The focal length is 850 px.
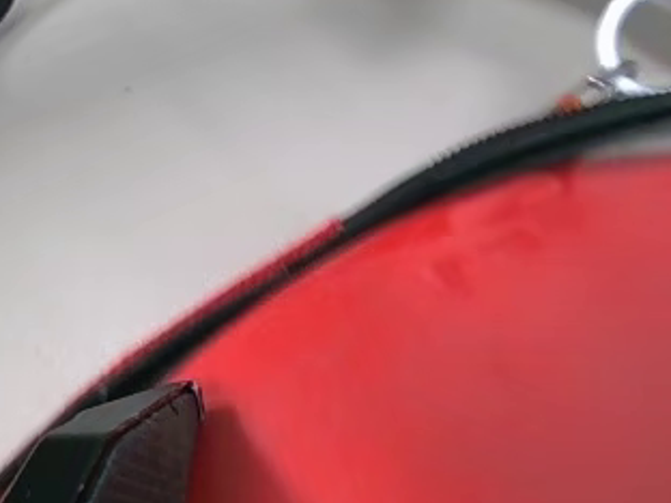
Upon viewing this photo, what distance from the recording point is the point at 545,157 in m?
0.129

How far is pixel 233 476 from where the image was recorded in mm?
101

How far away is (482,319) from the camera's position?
110 millimetres

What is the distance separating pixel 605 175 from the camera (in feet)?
0.406

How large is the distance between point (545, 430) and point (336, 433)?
0.026 meters

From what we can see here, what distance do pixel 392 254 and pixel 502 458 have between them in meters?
0.034

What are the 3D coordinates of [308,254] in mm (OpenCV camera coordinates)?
(-4, 1, 127)

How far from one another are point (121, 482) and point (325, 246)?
2.27 inches

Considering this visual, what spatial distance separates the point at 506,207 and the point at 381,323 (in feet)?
0.086

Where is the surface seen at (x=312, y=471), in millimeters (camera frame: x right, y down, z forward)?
(-3, 26, 100)

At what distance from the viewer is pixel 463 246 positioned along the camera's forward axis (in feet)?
0.387

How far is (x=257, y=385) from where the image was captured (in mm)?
109

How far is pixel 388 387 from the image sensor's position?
10.6cm

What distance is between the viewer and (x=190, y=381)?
0.104m

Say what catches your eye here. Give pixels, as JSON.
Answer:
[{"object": "zipper ring", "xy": [663, 33]}]
